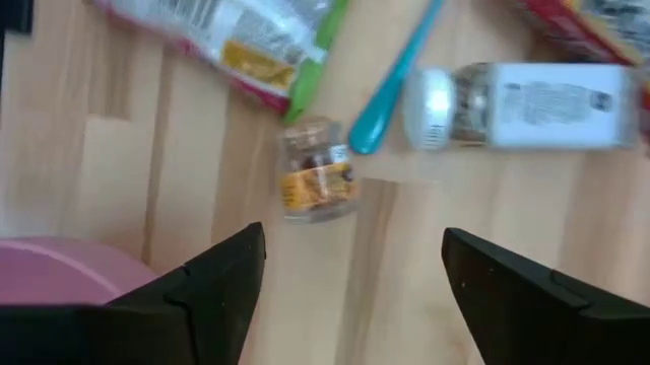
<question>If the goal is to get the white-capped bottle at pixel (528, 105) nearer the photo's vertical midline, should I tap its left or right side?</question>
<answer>right</answer>
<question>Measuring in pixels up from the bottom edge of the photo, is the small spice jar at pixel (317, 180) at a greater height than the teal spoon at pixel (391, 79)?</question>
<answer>no</answer>
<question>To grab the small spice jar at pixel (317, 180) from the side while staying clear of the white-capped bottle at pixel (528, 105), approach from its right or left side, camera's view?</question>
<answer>left</answer>
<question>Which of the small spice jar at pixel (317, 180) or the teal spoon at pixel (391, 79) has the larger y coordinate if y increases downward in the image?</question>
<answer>the small spice jar</answer>
